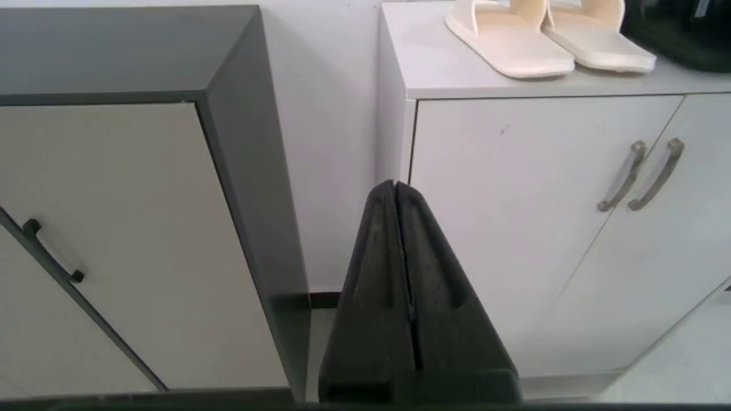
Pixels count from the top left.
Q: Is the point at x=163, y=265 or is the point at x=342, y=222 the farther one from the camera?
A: the point at x=342, y=222
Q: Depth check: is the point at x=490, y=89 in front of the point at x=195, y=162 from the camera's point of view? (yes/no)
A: yes
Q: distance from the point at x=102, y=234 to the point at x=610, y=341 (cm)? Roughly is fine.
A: 67 cm
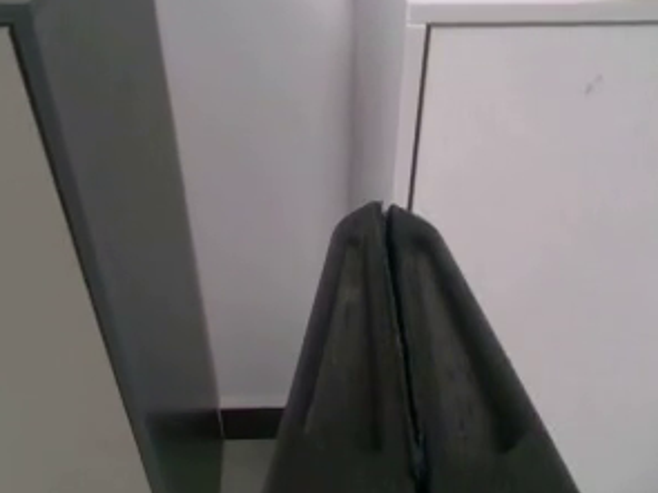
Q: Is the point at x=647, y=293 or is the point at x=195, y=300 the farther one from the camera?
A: the point at x=195, y=300
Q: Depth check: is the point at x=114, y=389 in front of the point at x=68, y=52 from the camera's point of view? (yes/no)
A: no
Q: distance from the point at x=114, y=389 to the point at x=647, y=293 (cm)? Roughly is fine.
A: 30 cm
